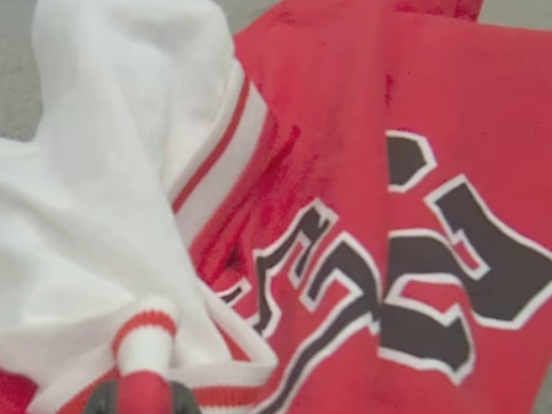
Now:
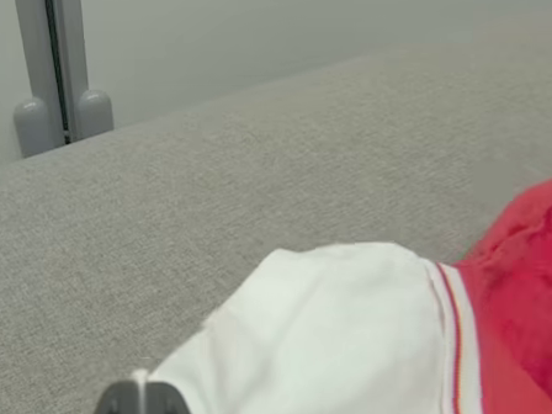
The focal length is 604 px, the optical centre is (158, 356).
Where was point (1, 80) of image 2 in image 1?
out of view
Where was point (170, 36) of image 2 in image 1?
out of view
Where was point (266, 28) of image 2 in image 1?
out of view
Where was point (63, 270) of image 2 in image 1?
out of view
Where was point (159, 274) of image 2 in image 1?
out of view
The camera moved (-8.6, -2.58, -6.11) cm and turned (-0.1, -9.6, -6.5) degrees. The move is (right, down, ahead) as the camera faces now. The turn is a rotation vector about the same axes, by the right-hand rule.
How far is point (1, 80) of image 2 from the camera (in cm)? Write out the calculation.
Match in image 1: out of view, so can't triangulate
Depth by eye ≈ 61.8 cm
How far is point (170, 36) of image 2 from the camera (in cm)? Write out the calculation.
Match in image 1: out of view, so can't triangulate
Depth by eye ≈ 65.5 cm
